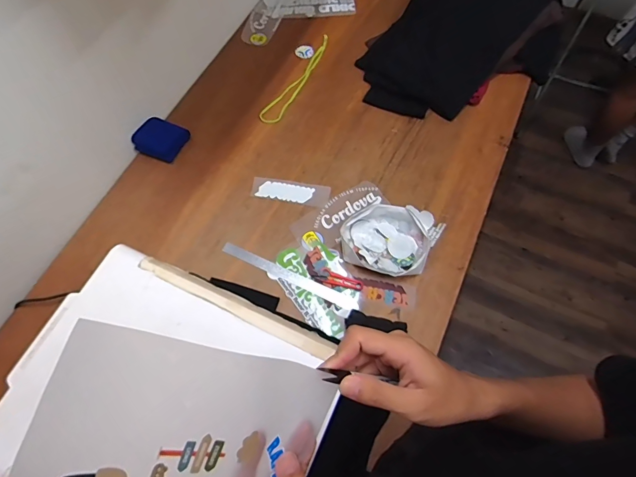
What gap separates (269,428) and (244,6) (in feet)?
4.248

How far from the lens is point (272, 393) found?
28.3 cm

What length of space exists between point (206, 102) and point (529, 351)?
1523mm

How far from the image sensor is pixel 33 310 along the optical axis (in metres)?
0.872

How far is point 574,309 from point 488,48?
3.813ft

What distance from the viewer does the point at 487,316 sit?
1610 millimetres

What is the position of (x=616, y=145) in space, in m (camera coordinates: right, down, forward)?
(1.416, -0.440, 1.810)

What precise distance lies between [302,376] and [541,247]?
1795 millimetres

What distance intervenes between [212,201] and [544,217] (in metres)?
1.562

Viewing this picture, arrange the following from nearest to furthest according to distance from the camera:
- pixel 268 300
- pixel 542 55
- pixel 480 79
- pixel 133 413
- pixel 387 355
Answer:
pixel 133 413 < pixel 387 355 < pixel 268 300 < pixel 480 79 < pixel 542 55

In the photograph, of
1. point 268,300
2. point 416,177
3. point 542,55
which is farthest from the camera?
point 542,55

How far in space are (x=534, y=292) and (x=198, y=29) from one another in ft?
5.297

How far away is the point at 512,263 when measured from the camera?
169.7cm

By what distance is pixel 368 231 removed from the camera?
0.910m

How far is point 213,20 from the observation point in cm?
109.5

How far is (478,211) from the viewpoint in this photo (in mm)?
912

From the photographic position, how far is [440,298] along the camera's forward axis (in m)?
0.842

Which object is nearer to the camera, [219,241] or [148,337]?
[148,337]

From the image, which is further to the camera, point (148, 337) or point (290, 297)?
point (290, 297)

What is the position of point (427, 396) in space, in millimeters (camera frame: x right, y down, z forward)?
(84, 122, 294)

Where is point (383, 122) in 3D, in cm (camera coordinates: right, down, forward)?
(18.5, -32.5, 107.4)

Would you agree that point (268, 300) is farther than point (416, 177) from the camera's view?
No

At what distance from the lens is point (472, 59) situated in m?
1.104
